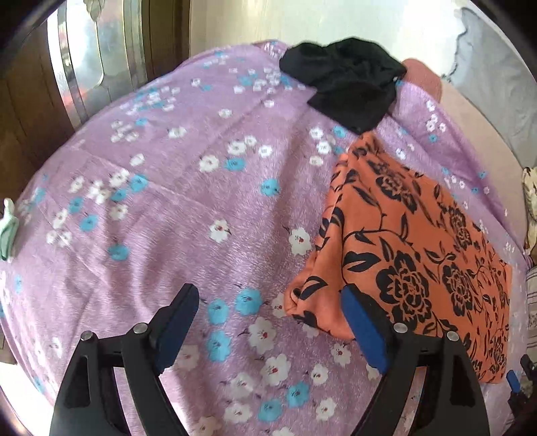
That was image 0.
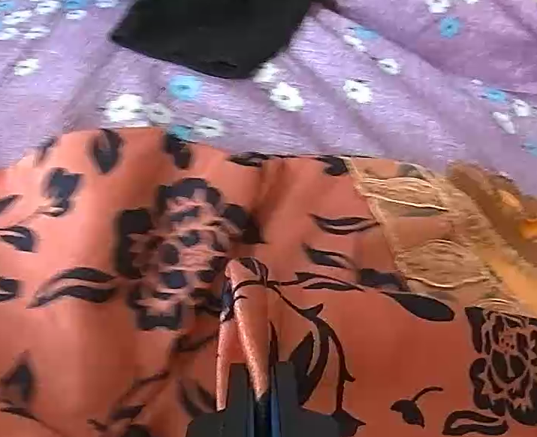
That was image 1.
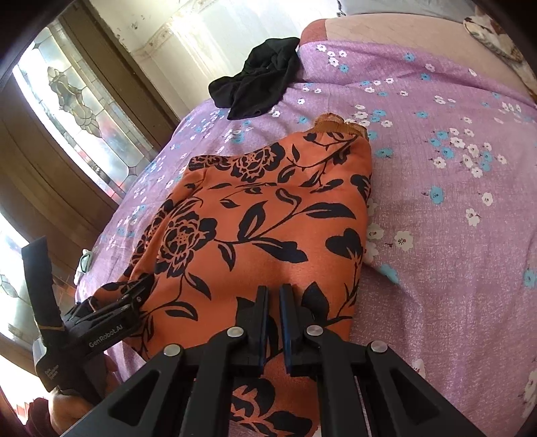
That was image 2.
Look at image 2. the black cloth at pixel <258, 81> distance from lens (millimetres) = 417
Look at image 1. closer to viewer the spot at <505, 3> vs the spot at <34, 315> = spot at <34, 315>
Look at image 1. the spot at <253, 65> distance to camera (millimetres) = 329
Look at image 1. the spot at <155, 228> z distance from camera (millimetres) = 179
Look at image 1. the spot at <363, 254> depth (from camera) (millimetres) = 206
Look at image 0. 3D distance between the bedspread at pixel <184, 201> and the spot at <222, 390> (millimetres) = 163
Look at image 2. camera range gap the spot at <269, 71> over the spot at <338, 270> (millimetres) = 345
